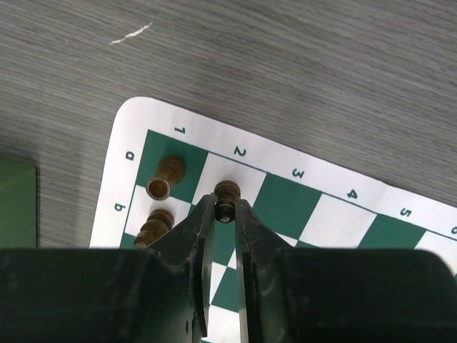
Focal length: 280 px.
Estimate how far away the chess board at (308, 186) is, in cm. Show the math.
Actual span ~ 19.4 cm
Edges: (103, 171), (419, 195)
Span in the image = sqrt((419 - 103)**2 + (195 - 171)**2) = 317 px
Depth = focal length * actual span / span in the image = 280 * 19.4 / 317 = 17.1 cm
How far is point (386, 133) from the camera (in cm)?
15.8
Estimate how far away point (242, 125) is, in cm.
16.0
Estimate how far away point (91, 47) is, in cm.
14.9
